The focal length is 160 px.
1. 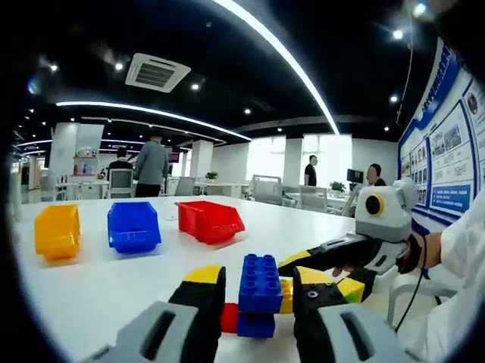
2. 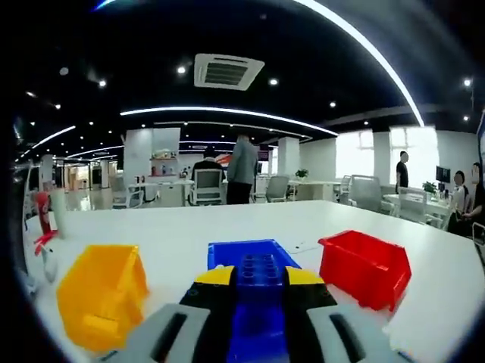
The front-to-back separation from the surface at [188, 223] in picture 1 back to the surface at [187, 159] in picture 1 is 5.1 metres.
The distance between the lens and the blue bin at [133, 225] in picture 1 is 0.3 metres.
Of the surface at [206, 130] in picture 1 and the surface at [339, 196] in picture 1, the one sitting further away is the surface at [206, 130] in picture 1.
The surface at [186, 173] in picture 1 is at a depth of 5.4 metres.
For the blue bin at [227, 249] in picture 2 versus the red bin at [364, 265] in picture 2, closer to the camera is the red bin.
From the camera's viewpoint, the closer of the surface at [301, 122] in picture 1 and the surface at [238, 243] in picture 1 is the surface at [238, 243] in picture 1.
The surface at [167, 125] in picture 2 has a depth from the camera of 4.2 metres.
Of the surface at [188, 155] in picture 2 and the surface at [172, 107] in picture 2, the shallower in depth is the surface at [172, 107] in picture 2.
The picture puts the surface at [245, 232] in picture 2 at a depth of 0.5 metres.
